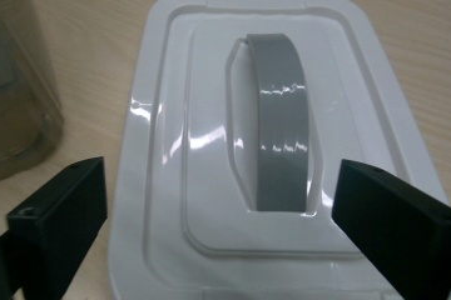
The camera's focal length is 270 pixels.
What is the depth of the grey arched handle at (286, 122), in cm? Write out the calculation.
True size ≈ 2.4 cm
Edge pixels: (260, 124), (307, 121)
Size in pixels = √((307 - 260)² + (124 - 121)²) = 47 px
Distance = focal length × true size / size in pixels = 270 × 2.4 / 47 = 13.8 cm
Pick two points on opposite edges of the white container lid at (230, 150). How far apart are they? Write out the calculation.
True size ≈ 17.8 cm
Edge pixels: (122, 150), (426, 150)
Size in pixels = 426 - 122 = 304 px
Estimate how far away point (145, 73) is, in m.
0.181
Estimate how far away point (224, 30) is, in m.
0.215
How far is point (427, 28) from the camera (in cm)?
21.8
